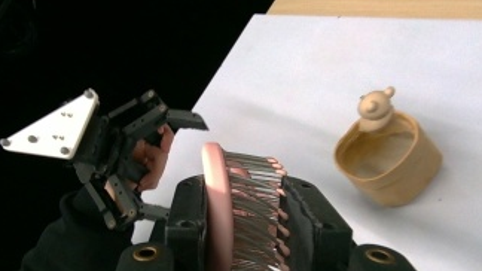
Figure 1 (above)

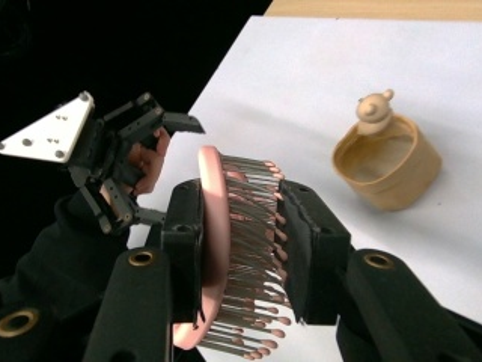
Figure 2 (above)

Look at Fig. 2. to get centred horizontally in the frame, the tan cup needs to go left.
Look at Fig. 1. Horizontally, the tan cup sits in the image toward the right.
